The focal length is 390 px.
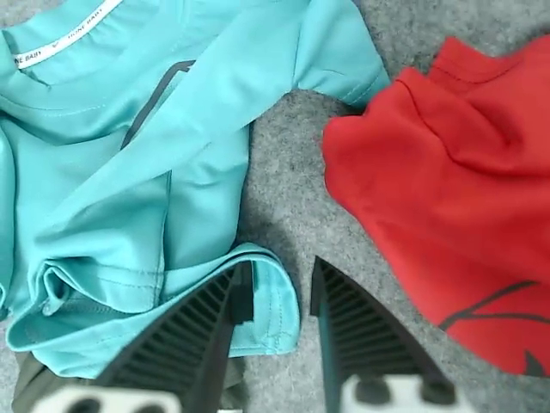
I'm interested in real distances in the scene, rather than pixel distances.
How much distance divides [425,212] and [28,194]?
0.681 ft

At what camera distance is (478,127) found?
197 mm

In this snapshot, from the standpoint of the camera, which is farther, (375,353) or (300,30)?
(300,30)

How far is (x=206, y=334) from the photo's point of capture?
0.10 metres

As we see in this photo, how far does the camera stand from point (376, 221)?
20.9 centimetres

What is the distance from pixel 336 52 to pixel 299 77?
0.075ft

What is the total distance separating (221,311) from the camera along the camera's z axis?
0.11 metres

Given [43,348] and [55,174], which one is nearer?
[43,348]

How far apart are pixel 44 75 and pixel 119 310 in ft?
0.53

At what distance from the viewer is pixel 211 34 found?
219mm

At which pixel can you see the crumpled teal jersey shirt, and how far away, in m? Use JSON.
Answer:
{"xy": [130, 172], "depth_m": 0.196}

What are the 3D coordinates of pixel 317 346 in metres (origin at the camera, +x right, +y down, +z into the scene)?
(0.026, 0.082, 0.229)

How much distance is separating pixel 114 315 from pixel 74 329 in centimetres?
2.7

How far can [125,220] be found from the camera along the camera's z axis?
7.55 inches

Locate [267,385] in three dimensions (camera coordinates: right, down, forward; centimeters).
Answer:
(-0.4, 10.7, 23.5)

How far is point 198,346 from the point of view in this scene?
9.2cm

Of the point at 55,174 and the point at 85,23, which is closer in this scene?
the point at 55,174

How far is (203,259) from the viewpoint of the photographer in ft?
0.64
